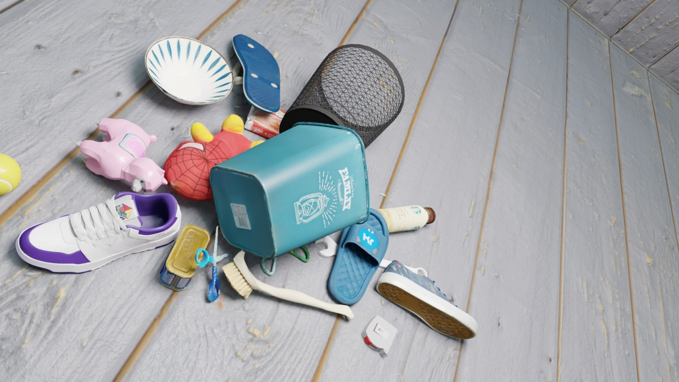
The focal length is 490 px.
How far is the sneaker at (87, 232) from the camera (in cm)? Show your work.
Edge pixels: (21, 258), (179, 205)
Actual size parallel to the image plane ≈ 26.0 cm
Size in the image = √((179 - 21)² + (258 - 205)²) = 167 px
Depth = focal length × actual size / size in the image = 490 × 26.0 / 167 = 76.3 cm
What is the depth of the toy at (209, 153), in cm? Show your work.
Edge pixels: (241, 118), (175, 192)
Actual size parallel to the image plane ≈ 18.8 cm
Size in the image = √((241 - 175)² + (192 - 118)²) = 99 px
Depth = focal length × actual size / size in the image = 490 × 18.8 / 99 = 93.1 cm
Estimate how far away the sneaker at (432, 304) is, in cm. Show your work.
Edge pixels: (381, 274), (475, 335)
Actual size parallel to the image plane ≈ 23.3 cm
Size in the image = √((475 - 381)² + (335 - 274)²) = 112 px
Depth = focal length × actual size / size in the image = 490 × 23.3 / 112 = 101.9 cm
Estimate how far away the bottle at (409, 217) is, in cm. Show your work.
Edge pixels: (385, 221), (435, 215)
Actual size parallel to the image plane ≈ 11.6 cm
Size in the image = √((435 - 385)² + (221 - 215)²) = 50 px
Depth = focal length × actual size / size in the image = 490 × 11.6 / 50 = 113.7 cm
